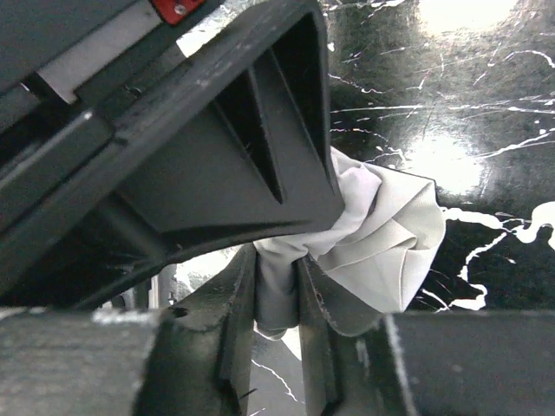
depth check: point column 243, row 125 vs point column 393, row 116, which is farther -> point column 393, row 116
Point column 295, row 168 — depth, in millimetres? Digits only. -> 101
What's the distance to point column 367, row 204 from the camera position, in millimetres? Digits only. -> 138
